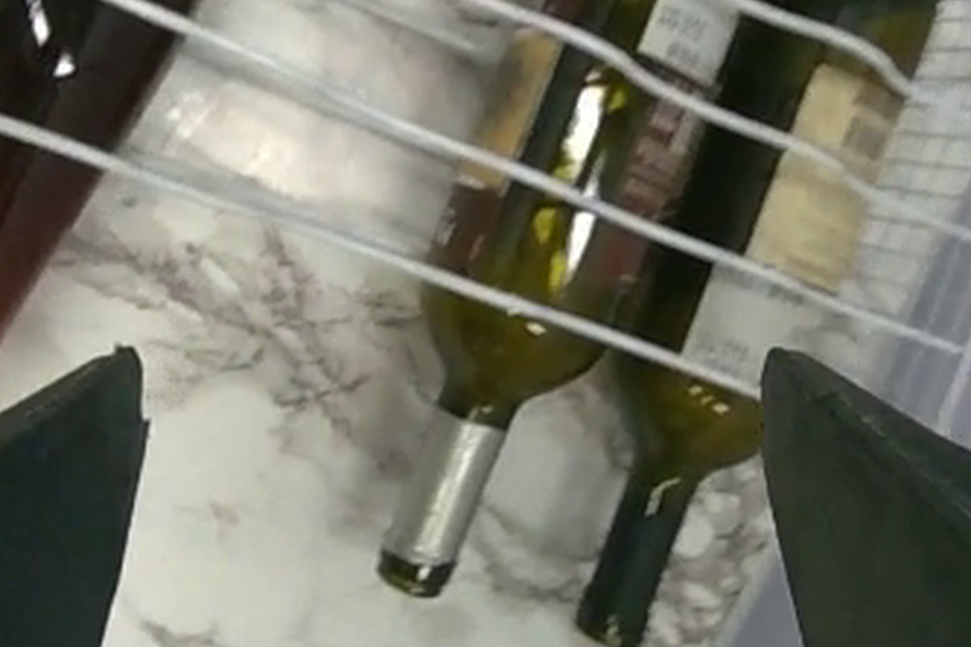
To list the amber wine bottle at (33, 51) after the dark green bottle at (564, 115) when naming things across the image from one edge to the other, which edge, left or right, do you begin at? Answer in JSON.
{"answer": "right"}
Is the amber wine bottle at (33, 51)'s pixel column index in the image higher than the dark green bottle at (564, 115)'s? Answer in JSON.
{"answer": "no"}
